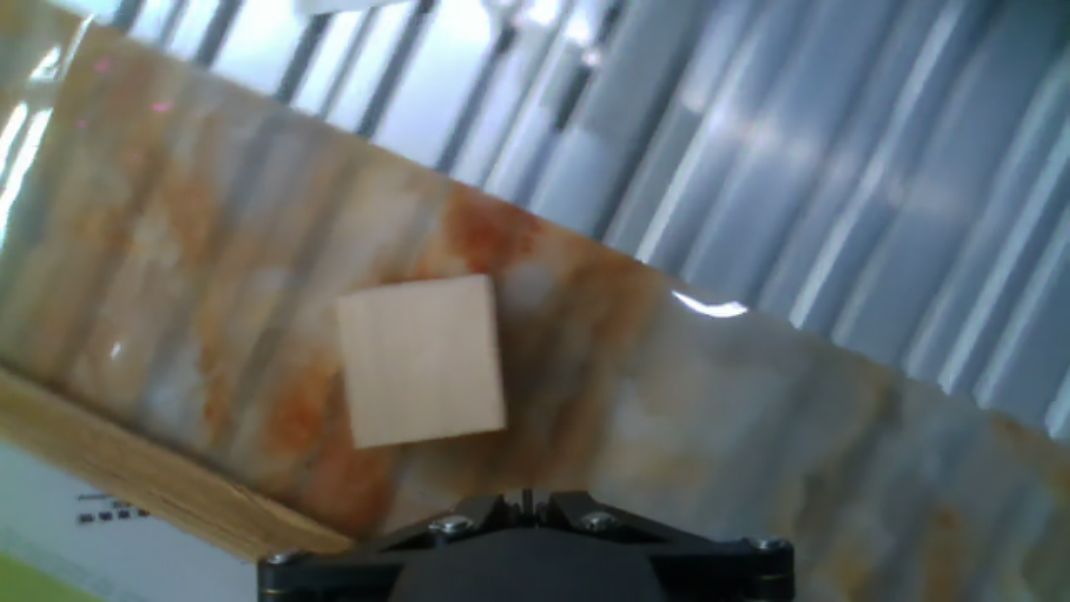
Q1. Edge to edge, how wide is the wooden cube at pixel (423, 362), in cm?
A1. It's about 6.0 cm across.

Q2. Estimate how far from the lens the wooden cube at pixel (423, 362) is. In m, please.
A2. Roughly 0.293 m.

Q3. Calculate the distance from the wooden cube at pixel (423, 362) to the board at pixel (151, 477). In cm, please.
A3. Estimated: 15.0 cm.

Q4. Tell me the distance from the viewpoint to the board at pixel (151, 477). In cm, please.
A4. Its depth is about 34.2 cm.

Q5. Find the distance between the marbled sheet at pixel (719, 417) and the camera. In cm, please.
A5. I'd estimate 35.9 cm.

